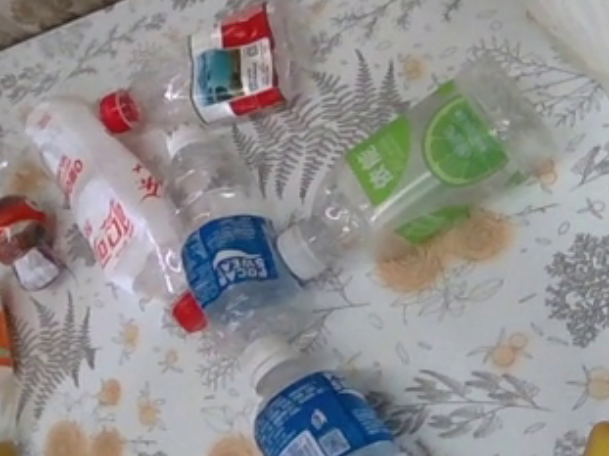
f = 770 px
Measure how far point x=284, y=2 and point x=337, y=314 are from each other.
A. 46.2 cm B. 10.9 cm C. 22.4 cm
C.
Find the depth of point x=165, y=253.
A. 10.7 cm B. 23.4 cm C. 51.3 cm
C.
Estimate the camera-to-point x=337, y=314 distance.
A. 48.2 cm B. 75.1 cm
A.
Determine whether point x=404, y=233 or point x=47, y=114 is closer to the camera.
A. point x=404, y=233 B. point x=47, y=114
A.
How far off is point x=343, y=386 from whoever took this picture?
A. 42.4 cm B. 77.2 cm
A.
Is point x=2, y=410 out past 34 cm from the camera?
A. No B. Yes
B.
